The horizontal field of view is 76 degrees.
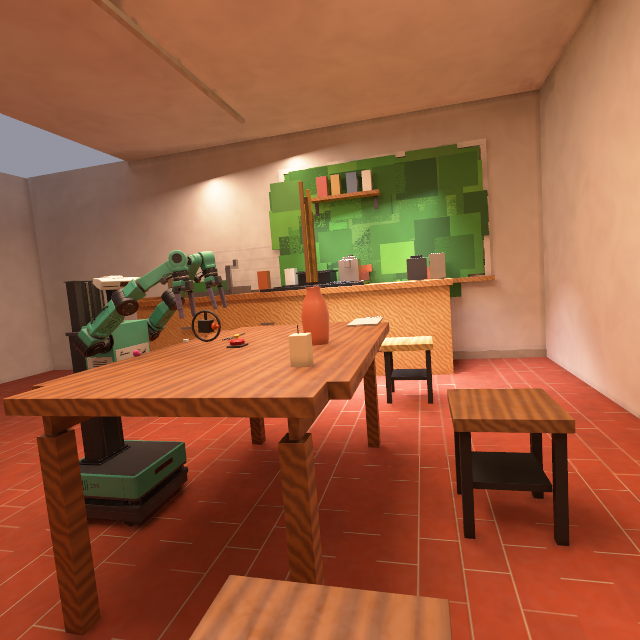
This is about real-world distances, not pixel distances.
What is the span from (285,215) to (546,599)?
14.495 feet

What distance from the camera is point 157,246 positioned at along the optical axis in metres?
5.512

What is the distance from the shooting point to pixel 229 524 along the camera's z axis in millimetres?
1772

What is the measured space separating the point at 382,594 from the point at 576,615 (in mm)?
889

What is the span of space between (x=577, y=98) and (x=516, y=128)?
3.560ft

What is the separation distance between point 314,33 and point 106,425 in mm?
2974

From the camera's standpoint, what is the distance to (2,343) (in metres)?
5.463

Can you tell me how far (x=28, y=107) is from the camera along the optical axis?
3.758m

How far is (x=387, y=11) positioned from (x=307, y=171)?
215.1cm

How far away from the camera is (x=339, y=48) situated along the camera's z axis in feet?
10.491

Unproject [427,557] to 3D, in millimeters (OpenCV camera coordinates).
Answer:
(389, 859, 1469)

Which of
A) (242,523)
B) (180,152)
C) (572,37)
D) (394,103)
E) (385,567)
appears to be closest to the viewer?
(385,567)

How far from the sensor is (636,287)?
2521 mm

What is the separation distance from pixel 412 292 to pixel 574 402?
5.503 ft

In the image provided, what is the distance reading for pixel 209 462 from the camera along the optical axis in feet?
7.956

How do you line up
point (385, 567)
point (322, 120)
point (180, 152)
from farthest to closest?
1. point (180, 152)
2. point (322, 120)
3. point (385, 567)

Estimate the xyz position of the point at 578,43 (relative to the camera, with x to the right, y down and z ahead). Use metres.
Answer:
(2.029, -2.170, 3.187)

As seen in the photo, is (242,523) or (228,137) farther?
(228,137)

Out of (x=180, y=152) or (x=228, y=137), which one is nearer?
(x=228, y=137)

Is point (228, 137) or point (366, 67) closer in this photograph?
point (366, 67)

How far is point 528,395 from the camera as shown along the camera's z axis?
1.698 m

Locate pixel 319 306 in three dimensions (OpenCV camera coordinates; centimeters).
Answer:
(-0.2, -5.5, 166.6)

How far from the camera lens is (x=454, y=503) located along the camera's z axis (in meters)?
1.796
